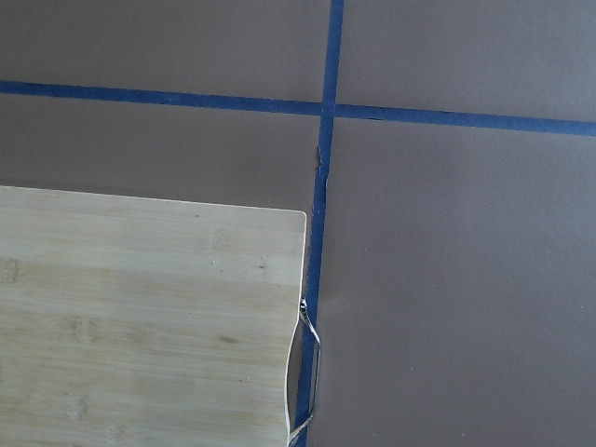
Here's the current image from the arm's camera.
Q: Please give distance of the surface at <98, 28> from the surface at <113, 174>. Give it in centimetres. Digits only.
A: 11.5
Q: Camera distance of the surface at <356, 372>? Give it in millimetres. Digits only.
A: 323
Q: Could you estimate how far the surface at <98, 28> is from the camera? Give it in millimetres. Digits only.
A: 335
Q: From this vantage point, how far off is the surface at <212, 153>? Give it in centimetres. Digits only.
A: 32.9
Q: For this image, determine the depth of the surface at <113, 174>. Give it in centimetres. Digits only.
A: 33.1
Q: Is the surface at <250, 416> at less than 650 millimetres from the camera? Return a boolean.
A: true
